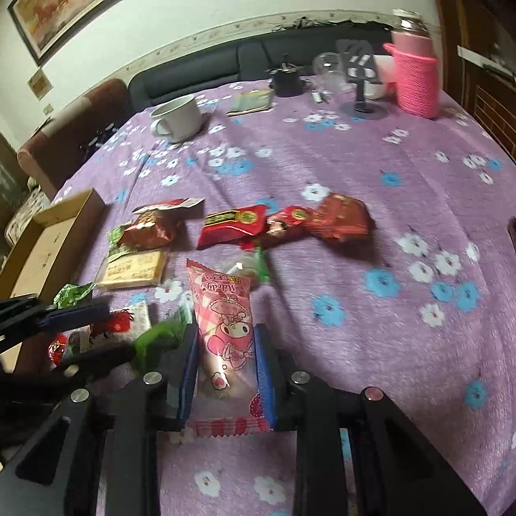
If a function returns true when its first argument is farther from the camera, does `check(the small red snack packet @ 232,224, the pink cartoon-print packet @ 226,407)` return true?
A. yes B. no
A
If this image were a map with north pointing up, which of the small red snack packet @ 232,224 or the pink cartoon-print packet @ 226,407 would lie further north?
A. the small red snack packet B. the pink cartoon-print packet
A
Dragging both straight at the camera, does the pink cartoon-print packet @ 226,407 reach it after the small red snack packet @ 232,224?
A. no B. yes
A
